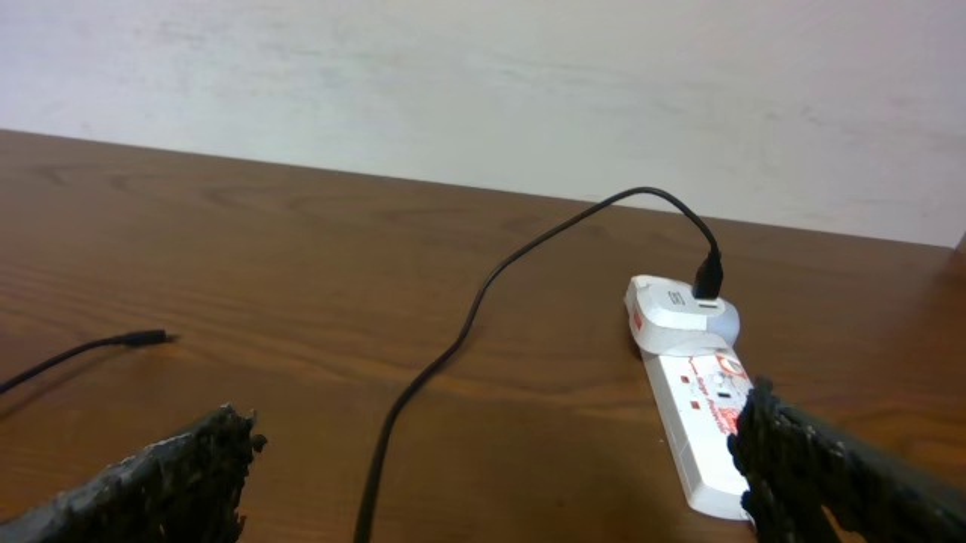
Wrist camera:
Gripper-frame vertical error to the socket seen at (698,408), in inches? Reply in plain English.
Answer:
For the arm to point straight at the socket seen at (698,408), its up/down shift in gripper coordinates is 5 in down.
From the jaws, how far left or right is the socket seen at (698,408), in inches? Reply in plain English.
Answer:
Compared with the fingertips, the socket seen at (698,408) sits off to the side by 5 in to the right.
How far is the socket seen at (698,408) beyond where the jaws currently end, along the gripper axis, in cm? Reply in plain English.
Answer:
The approach depth from the fingertips to the socket seen at (698,408) is about 16 cm.
